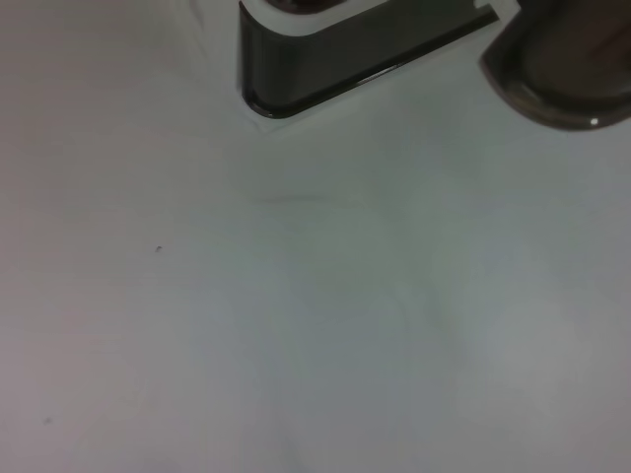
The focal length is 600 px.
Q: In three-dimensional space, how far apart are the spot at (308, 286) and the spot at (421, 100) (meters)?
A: 0.108 meters
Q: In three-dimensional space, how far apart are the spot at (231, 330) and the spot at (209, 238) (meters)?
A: 0.046 meters
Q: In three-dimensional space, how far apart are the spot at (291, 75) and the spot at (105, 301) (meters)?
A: 0.140 meters
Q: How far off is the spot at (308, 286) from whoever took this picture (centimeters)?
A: 29.6 centimeters
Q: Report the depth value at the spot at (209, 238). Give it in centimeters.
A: 29.5 centimeters
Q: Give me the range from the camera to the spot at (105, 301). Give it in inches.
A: 11.5 inches
